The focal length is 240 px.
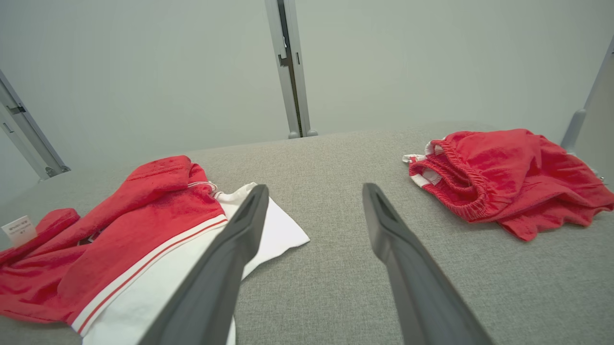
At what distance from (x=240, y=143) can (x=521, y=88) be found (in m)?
1.00

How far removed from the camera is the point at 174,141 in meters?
0.90

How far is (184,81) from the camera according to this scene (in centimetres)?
79.1

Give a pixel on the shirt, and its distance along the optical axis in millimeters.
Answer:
(144, 216), 264 millimeters

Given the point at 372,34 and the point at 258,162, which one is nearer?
the point at 258,162

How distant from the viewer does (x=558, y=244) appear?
21.5cm

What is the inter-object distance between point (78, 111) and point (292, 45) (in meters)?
0.82

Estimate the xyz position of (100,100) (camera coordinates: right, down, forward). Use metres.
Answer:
(-0.734, -0.256, 0.819)

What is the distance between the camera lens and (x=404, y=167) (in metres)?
0.34

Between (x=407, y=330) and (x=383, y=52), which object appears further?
(x=383, y=52)

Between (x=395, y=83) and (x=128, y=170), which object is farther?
(x=395, y=83)

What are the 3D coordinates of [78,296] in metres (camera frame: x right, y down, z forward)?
(-0.217, 0.118, 0.215)

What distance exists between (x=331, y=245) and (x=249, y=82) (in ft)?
2.30

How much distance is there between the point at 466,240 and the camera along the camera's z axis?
0.760ft

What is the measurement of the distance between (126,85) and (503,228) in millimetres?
1053

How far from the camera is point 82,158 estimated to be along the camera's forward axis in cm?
93.5

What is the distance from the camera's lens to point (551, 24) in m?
0.67

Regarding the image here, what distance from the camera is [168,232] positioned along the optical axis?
258 mm
